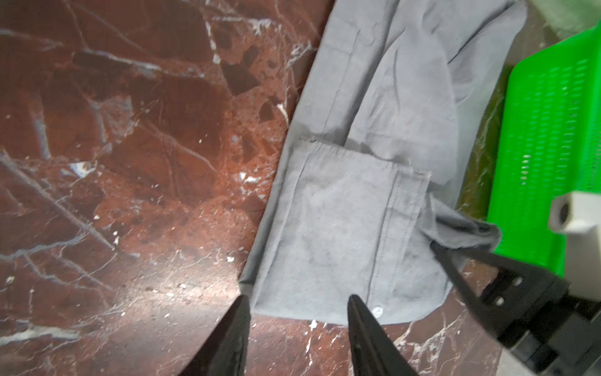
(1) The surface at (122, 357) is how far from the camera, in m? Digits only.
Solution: 0.170
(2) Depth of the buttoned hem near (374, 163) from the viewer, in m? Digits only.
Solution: 0.202
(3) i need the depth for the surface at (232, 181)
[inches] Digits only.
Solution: 7.4
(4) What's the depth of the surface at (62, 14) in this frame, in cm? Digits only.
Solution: 13.2
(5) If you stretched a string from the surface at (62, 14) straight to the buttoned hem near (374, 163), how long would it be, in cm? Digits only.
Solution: 24.4
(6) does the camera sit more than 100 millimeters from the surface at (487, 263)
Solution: yes
